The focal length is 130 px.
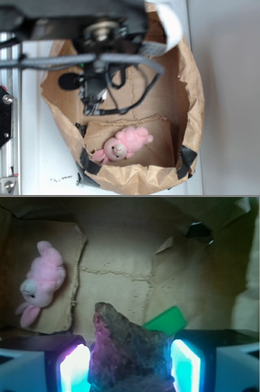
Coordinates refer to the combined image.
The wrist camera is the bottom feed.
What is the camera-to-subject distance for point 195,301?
0.206m

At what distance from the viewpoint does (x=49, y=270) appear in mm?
169

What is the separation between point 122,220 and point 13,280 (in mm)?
184

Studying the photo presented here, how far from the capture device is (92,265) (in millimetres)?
197

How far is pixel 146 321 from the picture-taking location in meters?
0.203

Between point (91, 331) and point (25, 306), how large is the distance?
0.097m

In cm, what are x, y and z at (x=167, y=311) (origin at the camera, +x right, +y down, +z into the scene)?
(6.7, 2.3, 20.2)

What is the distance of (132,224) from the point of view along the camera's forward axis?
0.194m

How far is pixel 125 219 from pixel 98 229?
0.042 metres

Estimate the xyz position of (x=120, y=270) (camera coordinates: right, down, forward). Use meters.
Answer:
(-0.005, -0.038, 0.200)

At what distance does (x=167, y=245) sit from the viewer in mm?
202

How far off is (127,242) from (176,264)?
81 millimetres

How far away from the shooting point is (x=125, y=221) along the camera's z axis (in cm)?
19.3

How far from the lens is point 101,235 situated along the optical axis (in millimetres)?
193
